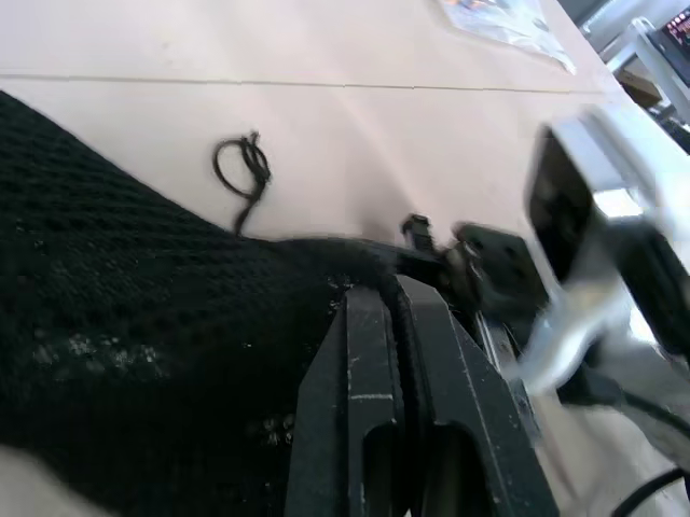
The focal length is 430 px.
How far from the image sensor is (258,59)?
22.6 cm

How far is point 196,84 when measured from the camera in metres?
0.197

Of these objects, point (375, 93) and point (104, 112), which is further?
point (375, 93)

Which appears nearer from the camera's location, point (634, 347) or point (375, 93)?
point (634, 347)

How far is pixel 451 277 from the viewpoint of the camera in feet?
0.523

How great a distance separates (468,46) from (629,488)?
34.1cm

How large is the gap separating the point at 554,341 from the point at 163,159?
0.516 feet

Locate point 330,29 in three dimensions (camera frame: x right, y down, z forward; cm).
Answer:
(-1.0, -14.9, 27.3)

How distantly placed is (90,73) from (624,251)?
7.91 inches

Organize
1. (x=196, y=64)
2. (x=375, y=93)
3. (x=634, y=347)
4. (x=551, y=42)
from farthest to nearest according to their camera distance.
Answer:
1. (x=551, y=42)
2. (x=375, y=93)
3. (x=196, y=64)
4. (x=634, y=347)

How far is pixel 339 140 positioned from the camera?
0.230 m

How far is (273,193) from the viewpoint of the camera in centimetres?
19.2

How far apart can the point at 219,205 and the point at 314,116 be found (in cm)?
8.4

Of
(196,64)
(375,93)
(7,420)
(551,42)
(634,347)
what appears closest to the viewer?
(7,420)

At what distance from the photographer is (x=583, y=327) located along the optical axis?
127mm

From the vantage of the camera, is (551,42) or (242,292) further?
(551,42)

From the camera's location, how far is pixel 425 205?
0.241 metres

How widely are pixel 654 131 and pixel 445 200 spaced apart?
135 millimetres

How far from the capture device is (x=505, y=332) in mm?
144

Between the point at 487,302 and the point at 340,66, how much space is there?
185 mm

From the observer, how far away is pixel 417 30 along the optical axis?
33.2 centimetres

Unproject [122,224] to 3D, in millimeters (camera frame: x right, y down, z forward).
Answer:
(-52, -8, 99)

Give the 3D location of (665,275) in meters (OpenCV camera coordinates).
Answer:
(0.079, 0.004, 0.104)
